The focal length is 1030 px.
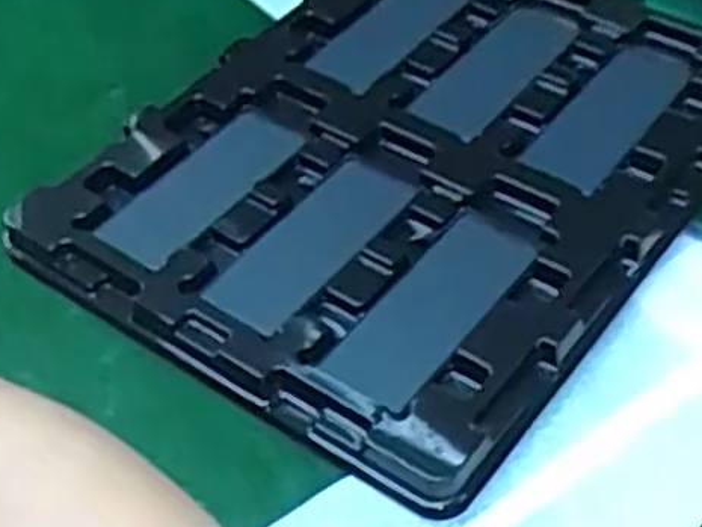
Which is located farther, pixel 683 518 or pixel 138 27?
pixel 138 27

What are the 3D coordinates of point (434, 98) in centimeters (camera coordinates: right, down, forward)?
(3.8, -7.5, 47.2)

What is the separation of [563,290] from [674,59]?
0.155 meters

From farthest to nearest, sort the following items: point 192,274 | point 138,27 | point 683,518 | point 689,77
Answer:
point 138,27 → point 689,77 → point 192,274 → point 683,518

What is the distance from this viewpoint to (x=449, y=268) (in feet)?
1.288

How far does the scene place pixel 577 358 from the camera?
370 millimetres

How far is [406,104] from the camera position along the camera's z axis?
0.468m

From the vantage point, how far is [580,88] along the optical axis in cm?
46.0

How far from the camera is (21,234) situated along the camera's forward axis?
1.369 ft

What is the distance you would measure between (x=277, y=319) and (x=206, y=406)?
4.2 centimetres

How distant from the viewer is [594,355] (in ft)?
1.229

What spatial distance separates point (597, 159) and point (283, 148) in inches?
5.20

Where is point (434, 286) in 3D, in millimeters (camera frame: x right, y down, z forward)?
(32, 9, 388)

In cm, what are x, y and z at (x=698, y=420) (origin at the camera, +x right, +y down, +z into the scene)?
(12.1, 5.5, 34.8)

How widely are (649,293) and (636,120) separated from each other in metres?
0.088

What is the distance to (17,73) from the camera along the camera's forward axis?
57.6 cm

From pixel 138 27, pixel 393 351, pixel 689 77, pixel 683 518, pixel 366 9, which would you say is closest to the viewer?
pixel 683 518

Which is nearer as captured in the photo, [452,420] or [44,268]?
[452,420]

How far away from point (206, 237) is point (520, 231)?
124mm

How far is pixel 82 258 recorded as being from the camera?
1.340 ft

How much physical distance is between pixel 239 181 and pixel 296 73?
77 millimetres

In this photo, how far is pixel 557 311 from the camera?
37.4 cm

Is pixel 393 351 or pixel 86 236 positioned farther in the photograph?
pixel 86 236
